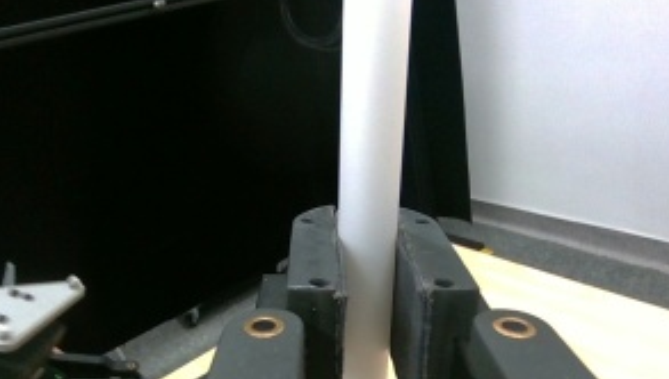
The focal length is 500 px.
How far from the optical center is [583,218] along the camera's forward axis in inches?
65.57

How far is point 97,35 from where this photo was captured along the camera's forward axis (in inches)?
47.78

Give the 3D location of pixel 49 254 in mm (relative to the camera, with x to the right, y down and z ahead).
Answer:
(-731, 167, 1236)

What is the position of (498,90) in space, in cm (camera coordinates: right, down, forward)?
(56.1, -33.7, 173.4)

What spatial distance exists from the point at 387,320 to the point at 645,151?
63.20 inches

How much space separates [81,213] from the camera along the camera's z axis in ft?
4.152

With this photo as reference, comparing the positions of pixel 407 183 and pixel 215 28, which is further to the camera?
pixel 407 183

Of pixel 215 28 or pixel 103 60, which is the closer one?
pixel 103 60

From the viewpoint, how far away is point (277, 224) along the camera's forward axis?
1.652m

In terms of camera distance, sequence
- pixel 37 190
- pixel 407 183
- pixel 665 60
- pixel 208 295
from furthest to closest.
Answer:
1. pixel 407 183
2. pixel 208 295
3. pixel 665 60
4. pixel 37 190

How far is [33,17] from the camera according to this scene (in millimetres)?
1117

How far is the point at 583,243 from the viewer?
5.502ft

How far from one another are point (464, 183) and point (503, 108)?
0.987ft

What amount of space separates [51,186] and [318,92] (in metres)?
0.843

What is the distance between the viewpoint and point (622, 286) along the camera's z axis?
4.739 feet

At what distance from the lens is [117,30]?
1.241m

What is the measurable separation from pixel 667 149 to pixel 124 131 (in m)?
1.469
